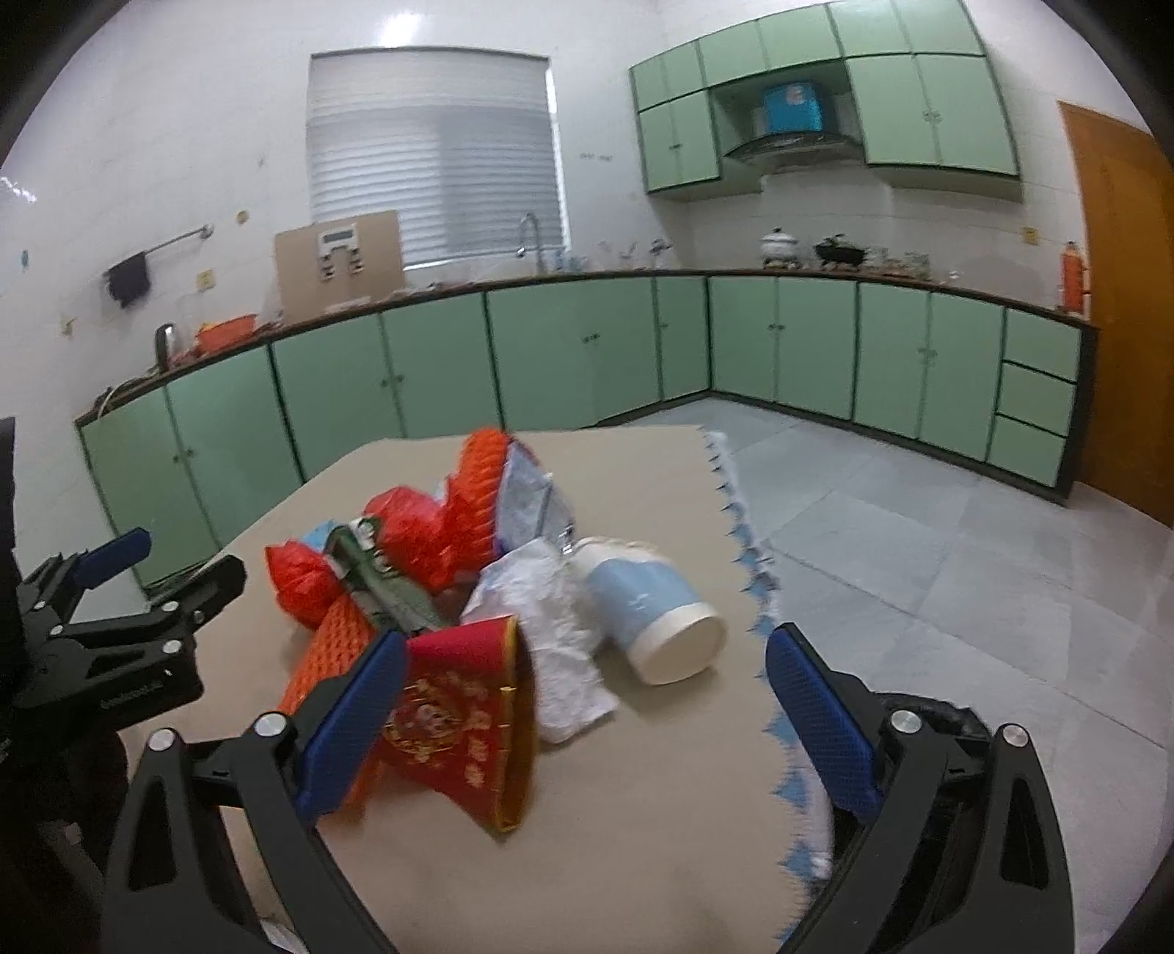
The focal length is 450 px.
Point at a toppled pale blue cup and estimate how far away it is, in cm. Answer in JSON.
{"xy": [652, 609], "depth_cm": 21.0}
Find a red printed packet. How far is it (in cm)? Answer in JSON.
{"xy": [456, 726], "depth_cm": 17.0}
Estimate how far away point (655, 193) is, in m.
2.49
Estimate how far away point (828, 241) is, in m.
1.73
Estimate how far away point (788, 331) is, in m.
2.04
